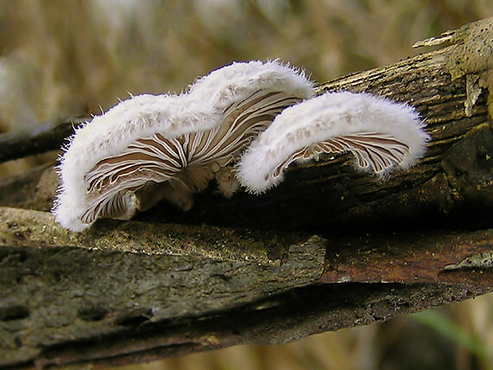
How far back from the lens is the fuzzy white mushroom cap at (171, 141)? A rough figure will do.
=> About 0.06m.
